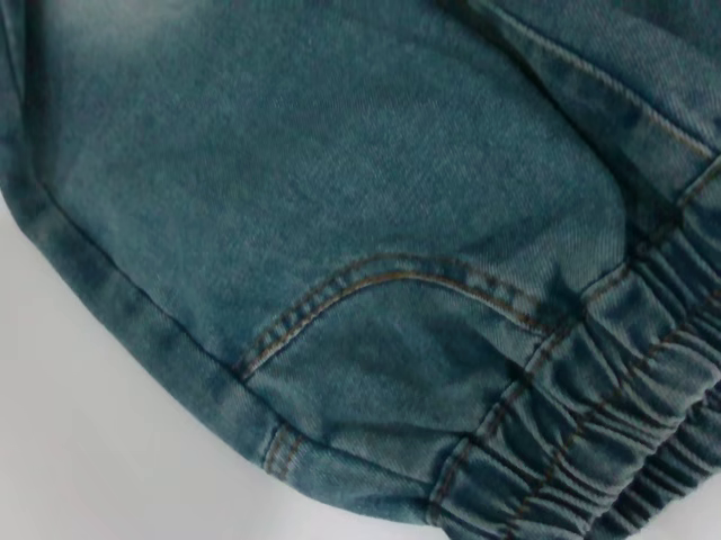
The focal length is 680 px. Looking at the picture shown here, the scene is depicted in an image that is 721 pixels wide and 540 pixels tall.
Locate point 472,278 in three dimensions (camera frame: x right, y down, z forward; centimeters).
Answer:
(3.6, 0.2, 23.4)

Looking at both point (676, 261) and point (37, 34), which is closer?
point (676, 261)

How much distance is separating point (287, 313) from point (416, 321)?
4.9cm

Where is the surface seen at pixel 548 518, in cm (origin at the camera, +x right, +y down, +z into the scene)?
(5.7, 7.9, 22.0)

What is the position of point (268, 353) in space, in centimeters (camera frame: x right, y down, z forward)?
(-3.7, 3.1, 25.4)

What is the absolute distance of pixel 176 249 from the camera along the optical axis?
270 millimetres

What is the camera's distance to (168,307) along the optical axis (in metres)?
0.271

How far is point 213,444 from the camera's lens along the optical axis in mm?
257

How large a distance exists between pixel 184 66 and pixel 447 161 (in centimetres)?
12.1

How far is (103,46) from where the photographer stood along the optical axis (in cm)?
29.5

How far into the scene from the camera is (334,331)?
9.72 inches

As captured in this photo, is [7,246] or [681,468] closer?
[681,468]

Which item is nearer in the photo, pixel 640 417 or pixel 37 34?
pixel 640 417

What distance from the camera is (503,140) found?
23.3 cm

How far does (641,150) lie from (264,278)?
13.8 centimetres

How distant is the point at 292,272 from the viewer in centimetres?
25.4

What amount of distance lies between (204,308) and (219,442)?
0.167 feet

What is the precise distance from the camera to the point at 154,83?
285 mm

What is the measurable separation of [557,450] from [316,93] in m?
0.155

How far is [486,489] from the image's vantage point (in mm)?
225

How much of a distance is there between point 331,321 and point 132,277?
0.090 metres
